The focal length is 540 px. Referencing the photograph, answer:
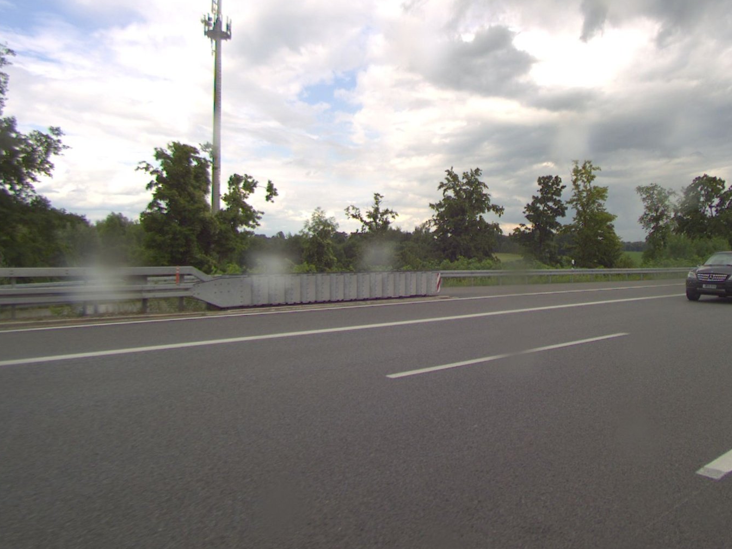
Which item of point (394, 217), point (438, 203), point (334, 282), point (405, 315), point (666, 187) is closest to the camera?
point (405, 315)

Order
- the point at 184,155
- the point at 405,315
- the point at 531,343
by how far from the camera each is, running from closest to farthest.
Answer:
the point at 531,343
the point at 405,315
the point at 184,155

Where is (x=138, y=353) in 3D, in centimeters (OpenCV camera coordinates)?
(-338, 114, 839)

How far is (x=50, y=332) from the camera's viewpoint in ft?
35.1

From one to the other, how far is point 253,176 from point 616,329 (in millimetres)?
27134

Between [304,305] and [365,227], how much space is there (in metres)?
21.7

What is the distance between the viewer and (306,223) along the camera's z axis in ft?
102

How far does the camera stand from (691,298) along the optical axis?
57.7 ft

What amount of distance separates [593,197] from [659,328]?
1513 inches

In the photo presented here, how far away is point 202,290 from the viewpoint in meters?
14.2

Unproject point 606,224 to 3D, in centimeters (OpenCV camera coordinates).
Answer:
(2227, -444, 4838)

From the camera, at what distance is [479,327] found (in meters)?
11.0

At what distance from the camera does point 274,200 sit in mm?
33290

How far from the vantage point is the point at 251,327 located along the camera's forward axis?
11.1m

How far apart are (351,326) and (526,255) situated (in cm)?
3406

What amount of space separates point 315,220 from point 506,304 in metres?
17.9

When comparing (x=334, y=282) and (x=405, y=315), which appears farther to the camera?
(x=334, y=282)

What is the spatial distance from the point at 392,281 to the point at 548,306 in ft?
17.2

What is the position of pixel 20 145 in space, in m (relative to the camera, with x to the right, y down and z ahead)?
(-16.03, -5.80, 26.19)

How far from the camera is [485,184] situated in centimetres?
3840

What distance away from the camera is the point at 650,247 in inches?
2621

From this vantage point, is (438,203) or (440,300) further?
(438,203)

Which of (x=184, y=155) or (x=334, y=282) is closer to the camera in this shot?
(x=334, y=282)
